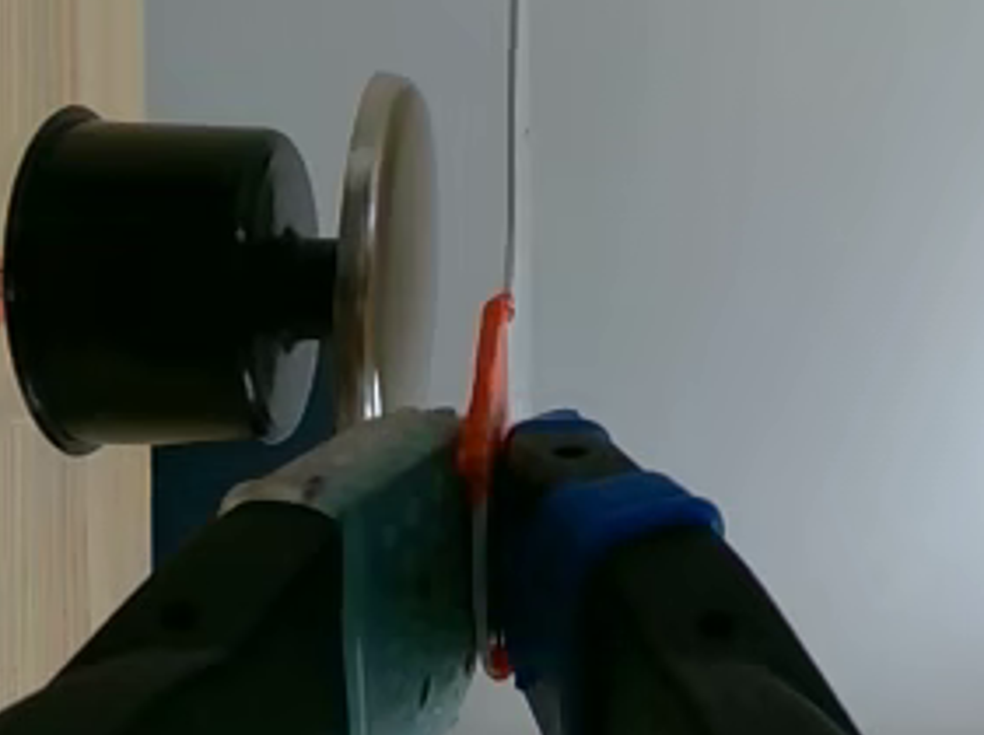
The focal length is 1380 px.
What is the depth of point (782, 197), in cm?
145.8
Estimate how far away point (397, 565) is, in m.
0.110
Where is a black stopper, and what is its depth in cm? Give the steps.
Pixel: (166, 257)
Opposite edges: (169, 127), (169, 442)
Span in pixels = 442 − 127 = 315 px
Real span ≈ 3.5 cm
Distance from the camera = focal length × real span ÷ span in pixels = 1380 × 3.5 ÷ 315 = 15.3 cm
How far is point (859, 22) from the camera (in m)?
1.259
